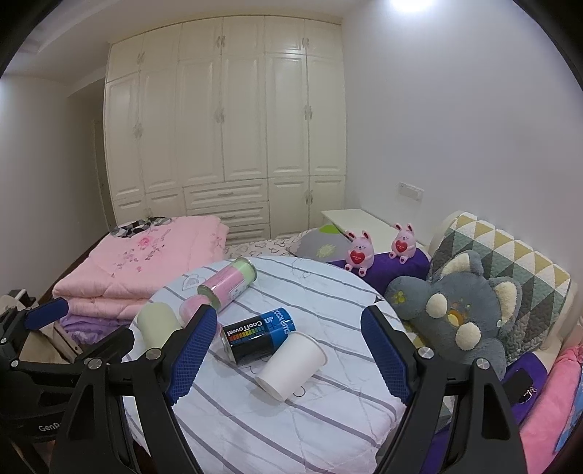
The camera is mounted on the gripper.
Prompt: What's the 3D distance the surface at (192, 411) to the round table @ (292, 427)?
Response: approx. 0.14 meters

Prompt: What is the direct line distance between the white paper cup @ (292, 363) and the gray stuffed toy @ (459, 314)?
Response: approx. 0.65 meters

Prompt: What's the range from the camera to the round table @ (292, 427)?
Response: approx. 0.22 meters

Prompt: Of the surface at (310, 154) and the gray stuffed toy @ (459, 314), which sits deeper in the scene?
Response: the surface at (310, 154)

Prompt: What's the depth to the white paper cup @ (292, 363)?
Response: approx. 0.27 meters

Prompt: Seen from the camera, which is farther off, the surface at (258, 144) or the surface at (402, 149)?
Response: the surface at (258, 144)

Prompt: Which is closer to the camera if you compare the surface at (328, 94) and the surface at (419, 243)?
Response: the surface at (419, 243)

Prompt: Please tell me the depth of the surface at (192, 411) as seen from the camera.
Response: approx. 0.23 meters

